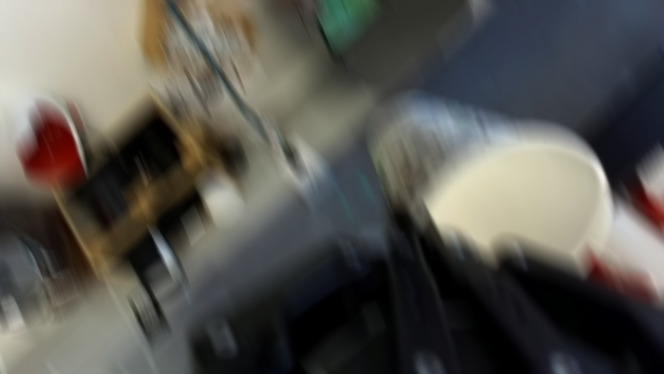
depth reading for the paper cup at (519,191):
20.0cm
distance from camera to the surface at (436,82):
85.7cm
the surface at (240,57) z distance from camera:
70.9cm
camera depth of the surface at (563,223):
18.6cm
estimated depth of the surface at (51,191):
71.8cm
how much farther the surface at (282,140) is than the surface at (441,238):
64.3cm
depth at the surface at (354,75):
72.6cm
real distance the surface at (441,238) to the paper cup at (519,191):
9.0cm
